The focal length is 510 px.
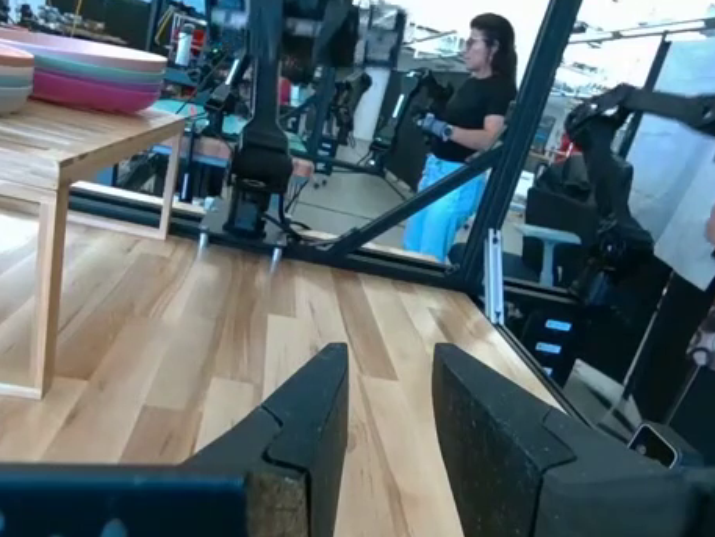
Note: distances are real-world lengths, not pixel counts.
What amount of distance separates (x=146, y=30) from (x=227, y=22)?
11.611 ft

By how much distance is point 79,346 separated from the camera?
417 millimetres

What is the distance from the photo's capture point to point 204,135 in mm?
1769

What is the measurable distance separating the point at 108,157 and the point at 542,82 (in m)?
0.590

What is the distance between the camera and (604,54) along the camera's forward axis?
3.568 meters

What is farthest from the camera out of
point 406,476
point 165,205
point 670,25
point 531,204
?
point 670,25

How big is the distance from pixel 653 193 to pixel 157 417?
2600 mm

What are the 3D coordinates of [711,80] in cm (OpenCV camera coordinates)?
(159.0, -84.4, 229.2)

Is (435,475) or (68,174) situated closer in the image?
(68,174)

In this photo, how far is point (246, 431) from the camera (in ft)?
0.214

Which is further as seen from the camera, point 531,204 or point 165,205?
point 531,204

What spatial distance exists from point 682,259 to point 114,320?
90.46 inches

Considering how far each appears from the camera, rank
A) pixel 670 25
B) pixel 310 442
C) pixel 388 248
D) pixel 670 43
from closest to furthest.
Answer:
pixel 310 442 → pixel 388 248 → pixel 670 43 → pixel 670 25

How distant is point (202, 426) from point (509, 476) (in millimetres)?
336

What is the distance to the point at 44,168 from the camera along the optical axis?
295 mm

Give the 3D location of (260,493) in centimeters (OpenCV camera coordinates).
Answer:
(-0.7, 1.6, 3.5)

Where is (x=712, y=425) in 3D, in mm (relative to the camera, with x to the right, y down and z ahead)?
(1370, 604, 1941)

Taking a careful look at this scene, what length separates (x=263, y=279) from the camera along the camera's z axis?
2.174 ft

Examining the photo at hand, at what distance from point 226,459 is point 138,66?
53.2cm

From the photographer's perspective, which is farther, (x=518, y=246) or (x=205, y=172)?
(x=518, y=246)

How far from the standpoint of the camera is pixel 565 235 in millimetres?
2122

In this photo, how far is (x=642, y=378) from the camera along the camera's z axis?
2.581 metres

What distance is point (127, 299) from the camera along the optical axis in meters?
0.516
